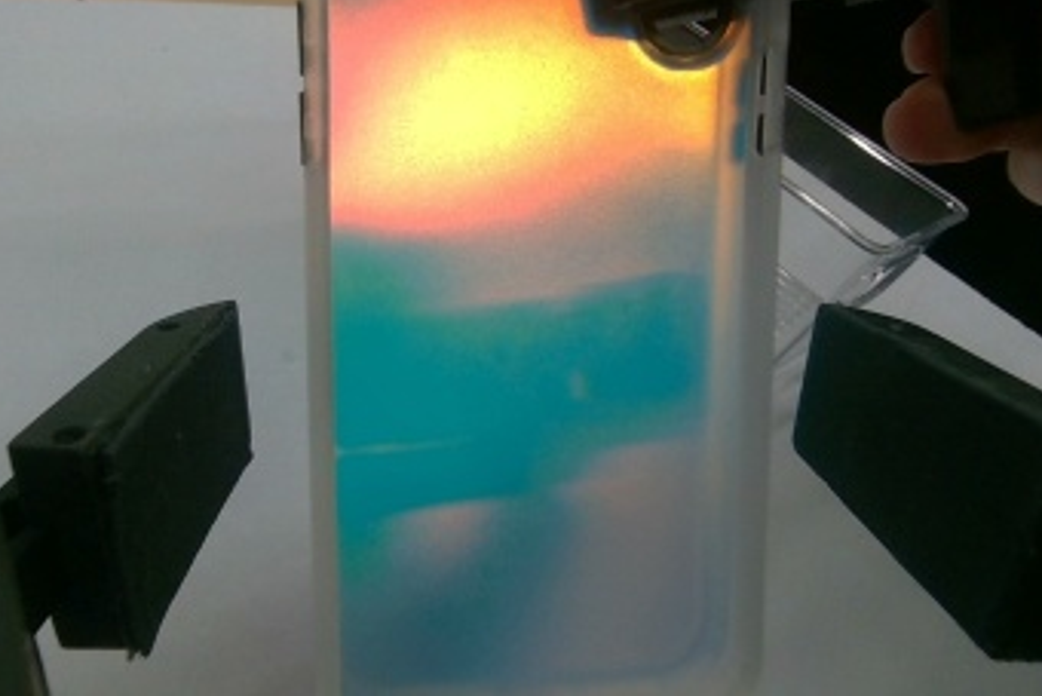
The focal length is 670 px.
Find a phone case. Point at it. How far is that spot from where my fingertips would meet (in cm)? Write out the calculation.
Where the fingertips would meet: pixel (513, 340), depth ≈ 11.2 cm
Phone case: pixel (540, 182), depth ≈ 10.5 cm
Ahead = object depth − fingertip depth = 10.5 − 11.2 = -0.7 cm
Right of the fingertips ≈ 0.4 cm
Down from the fingertips ≈ -2.5 cm
Distance = √(ahead² + right² + down²) = √((-0.7)² + 0.4² + (-2.5)²) = 2.6 cm
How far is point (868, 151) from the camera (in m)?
0.30
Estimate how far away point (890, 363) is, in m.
0.08
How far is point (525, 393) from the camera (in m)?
0.10
